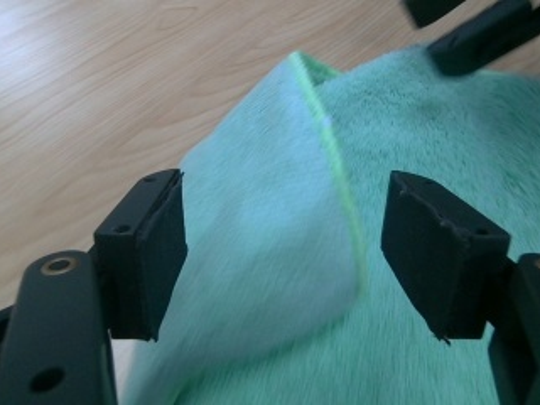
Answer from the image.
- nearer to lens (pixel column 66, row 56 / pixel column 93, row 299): pixel column 93, row 299
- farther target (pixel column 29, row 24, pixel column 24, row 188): pixel column 29, row 24
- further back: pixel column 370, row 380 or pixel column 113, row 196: pixel column 113, row 196
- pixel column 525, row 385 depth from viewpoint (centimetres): 6
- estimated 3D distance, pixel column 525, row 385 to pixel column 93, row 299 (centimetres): 8
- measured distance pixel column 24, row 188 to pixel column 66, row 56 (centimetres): 8
